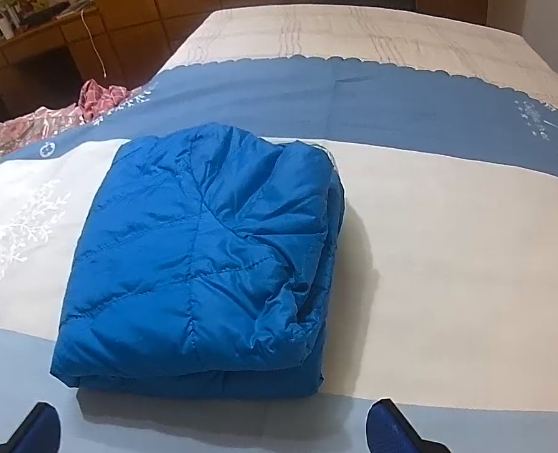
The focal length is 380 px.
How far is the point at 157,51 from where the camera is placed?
2.165 meters

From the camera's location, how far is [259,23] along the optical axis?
36.26 inches

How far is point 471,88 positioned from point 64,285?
2.350 feet

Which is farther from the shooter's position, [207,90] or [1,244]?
[207,90]

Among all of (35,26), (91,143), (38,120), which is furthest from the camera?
(35,26)

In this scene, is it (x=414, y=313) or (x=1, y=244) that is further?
(x=1, y=244)

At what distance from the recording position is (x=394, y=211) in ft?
1.326

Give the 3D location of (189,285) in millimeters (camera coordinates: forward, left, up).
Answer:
(250, 60, -39)

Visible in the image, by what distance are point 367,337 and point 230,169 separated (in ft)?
0.588

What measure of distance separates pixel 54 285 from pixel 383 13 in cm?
107.9

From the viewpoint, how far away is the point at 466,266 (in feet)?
1.143

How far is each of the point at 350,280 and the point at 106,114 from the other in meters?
0.531

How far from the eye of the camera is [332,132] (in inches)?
20.15

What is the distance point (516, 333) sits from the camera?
0.293m

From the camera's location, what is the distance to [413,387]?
0.268 meters

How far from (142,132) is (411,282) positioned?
1.450ft

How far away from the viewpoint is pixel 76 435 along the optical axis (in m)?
0.245

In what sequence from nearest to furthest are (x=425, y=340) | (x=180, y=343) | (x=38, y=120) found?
(x=180, y=343), (x=425, y=340), (x=38, y=120)

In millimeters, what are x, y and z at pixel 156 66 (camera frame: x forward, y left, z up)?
(2246, 733, 1058)

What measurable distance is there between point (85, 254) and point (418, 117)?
48.1 cm

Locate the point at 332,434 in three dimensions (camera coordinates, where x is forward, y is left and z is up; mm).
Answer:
(245, -43, -145)

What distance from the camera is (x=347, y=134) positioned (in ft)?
1.664
